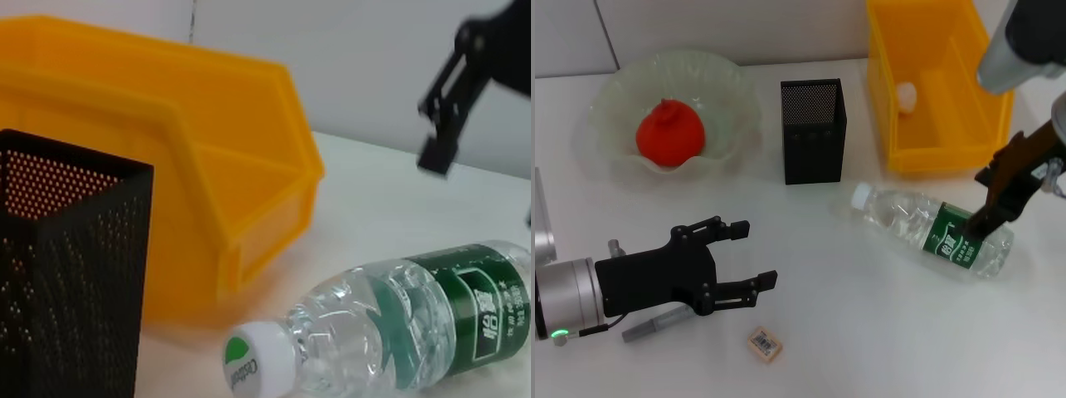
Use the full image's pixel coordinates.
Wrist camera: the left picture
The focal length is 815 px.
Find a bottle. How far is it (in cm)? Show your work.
Location: (406, 324)
Edges: (365, 265), (411, 391)
Size in pixels = √((411 - 365)² + (391 - 265)²) = 134 px
Actual size ≈ 5.8 cm
Distance = focal length × actual size / size in pixels = 815 × 5.8 / 134 = 35.3 cm
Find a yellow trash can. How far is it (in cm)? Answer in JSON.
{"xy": [178, 159], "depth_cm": 37.2}
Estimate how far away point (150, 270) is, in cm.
39.7
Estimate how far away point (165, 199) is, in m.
0.381
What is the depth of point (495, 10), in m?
0.742
